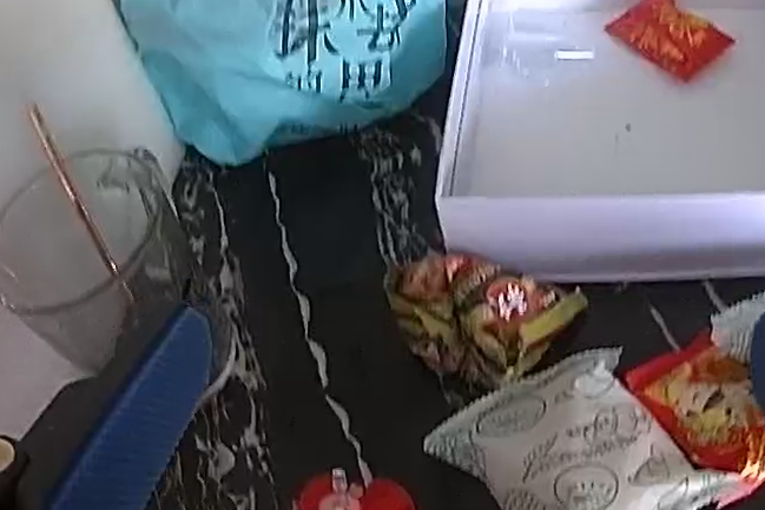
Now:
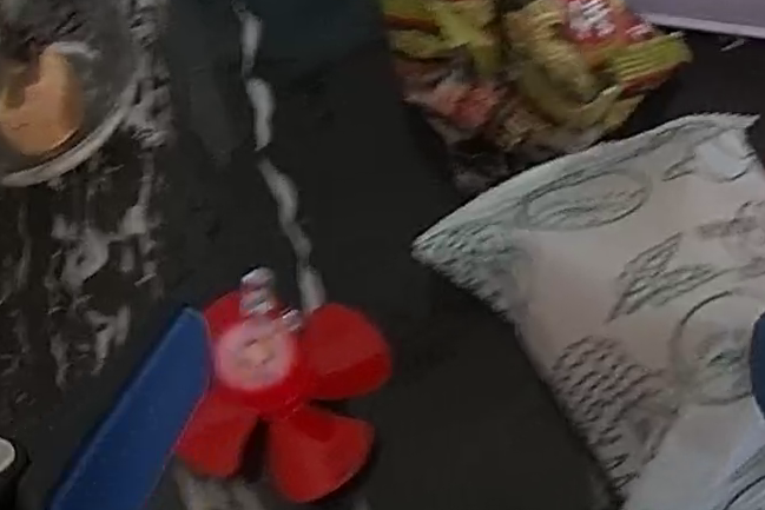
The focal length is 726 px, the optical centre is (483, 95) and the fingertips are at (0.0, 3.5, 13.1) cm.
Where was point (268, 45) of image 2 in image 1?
[315, 313]
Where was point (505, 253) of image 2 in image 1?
[470, 447]
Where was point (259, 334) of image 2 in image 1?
[341, 500]
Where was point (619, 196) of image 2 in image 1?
[529, 412]
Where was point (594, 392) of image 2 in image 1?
out of view
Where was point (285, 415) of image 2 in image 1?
out of view
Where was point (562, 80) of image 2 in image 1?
[492, 356]
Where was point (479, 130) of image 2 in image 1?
[454, 372]
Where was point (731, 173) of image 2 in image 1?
[596, 392]
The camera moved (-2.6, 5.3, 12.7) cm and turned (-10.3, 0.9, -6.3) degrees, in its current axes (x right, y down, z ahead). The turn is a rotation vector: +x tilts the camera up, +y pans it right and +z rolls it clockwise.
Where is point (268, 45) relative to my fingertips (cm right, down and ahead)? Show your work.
Match in image 1: (315, 313)
Lens distortion: too large to triangulate
Estimated depth: about 22.7 cm
Right of the camera: about -6.9 cm
Down from the camera: about -1.6 cm
Offset = (right, down, depth) - fingertips = (-6.9, -1.6, 22.7) - (0.0, 3.5, 13.1) = (-6.9, -5.1, 9.6) cm
Between the fingers? no
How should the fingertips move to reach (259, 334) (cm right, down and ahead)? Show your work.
Match in image 1: (341, 500)
Lens distortion: too large to triangulate
Estimated depth: about 13.9 cm
Right of the camera: about -4.6 cm
Down from the camera: about 5.0 cm
Offset = (right, down, depth) - fingertips = (-4.6, 5.0, 13.9) - (0.0, 3.5, 13.1) = (-4.6, 1.5, 0.8) cm
Between the fingers? maybe
